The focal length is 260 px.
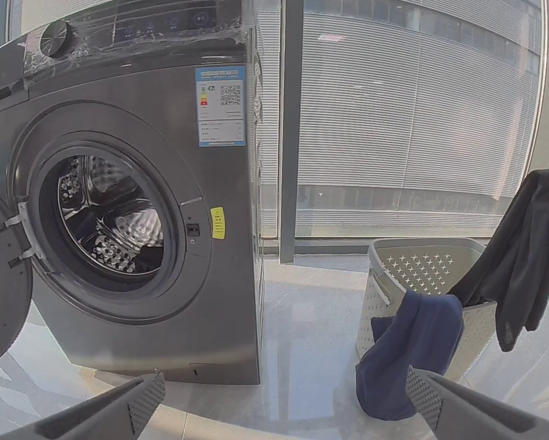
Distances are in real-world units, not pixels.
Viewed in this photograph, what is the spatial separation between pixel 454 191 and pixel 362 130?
0.65 metres

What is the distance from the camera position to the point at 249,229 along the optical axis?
1.367ft

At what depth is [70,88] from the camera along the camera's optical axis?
316 millimetres

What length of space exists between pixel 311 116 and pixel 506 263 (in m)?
0.95

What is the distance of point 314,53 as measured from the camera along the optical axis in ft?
3.25

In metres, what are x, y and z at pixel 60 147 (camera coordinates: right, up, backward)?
(-0.362, 0.130, -0.360)

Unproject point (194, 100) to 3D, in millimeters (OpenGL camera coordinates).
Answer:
(-111, 167, -337)

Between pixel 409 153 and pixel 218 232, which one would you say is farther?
pixel 409 153

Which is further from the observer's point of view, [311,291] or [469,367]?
[311,291]

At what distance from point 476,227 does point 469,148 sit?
1.688 feet

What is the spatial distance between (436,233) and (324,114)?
3.066 feet

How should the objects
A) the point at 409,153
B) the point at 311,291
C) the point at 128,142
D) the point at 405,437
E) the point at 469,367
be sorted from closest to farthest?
the point at 128,142 < the point at 405,437 < the point at 469,367 < the point at 311,291 < the point at 409,153

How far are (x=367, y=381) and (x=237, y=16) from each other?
2.318 feet

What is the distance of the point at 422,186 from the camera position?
4.063 feet

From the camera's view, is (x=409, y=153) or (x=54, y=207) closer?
(x=54, y=207)

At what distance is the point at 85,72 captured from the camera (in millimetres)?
308

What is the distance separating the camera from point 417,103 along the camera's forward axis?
107.2 cm

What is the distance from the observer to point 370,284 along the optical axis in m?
0.62

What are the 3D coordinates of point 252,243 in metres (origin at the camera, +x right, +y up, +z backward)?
(-0.037, -0.039, -0.430)

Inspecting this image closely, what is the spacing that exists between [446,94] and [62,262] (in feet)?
5.18

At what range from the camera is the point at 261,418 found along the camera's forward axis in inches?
20.61

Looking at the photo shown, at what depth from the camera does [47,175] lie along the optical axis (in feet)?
1.25

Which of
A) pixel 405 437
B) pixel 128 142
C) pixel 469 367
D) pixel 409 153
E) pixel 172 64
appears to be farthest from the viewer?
pixel 409 153
